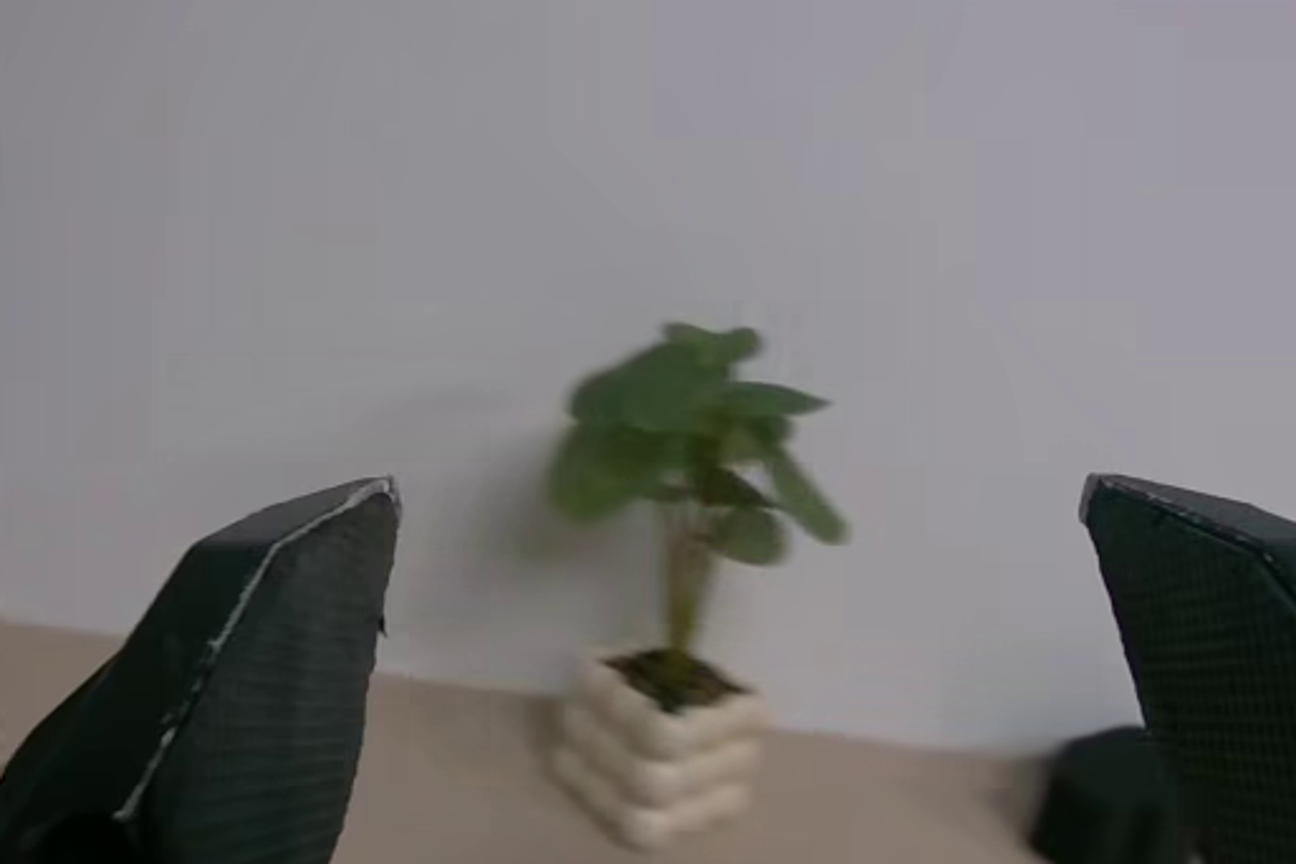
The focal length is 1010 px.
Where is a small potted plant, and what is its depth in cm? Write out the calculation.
Position in the image: (683, 435)
Edge pixels: (694, 326), (702, 824)
Size in the image = sqrt((702 - 694)^2 + (824 - 326)^2) = 498 px
Physical size ≈ 27.8 cm
Depth = focal length * physical size / size in the image = 1010 * 27.8 / 498 = 56.4 cm
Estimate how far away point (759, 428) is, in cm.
55.0
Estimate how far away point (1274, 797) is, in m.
0.072
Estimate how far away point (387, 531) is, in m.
0.098
